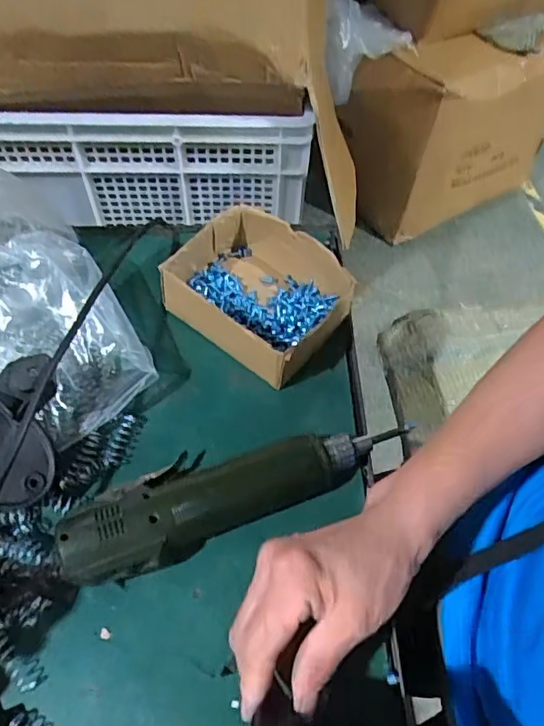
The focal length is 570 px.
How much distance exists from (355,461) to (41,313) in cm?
25.0

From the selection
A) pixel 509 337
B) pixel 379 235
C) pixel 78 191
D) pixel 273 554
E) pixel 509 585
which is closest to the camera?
pixel 273 554

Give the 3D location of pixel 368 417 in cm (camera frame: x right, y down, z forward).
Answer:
(20.6, 11.6, 121.3)

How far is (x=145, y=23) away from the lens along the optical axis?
818 millimetres

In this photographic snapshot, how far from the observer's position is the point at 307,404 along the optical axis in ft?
1.511

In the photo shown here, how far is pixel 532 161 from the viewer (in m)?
1.336

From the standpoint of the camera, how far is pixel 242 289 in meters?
0.487

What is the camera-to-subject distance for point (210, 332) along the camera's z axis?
449 mm

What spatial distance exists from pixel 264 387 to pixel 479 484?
0.596 ft

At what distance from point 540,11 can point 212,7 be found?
0.674 metres

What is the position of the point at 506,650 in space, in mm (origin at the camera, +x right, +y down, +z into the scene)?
(143, 175, 347)

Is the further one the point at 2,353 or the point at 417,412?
the point at 417,412

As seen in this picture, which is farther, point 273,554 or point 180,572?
point 180,572

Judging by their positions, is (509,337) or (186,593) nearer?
(186,593)

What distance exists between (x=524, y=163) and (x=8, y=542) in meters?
1.328

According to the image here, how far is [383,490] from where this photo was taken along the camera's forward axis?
350 millimetres

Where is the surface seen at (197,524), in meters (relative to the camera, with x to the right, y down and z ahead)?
(-0.047, 0.102, 0.362)

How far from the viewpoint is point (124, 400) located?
1.368ft

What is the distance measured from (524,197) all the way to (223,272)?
3.835ft

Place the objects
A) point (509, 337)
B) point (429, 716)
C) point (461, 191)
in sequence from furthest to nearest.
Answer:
point (461, 191)
point (509, 337)
point (429, 716)

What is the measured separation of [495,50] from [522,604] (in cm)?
108.4

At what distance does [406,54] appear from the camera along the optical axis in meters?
1.035

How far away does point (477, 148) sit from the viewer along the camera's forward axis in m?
1.172
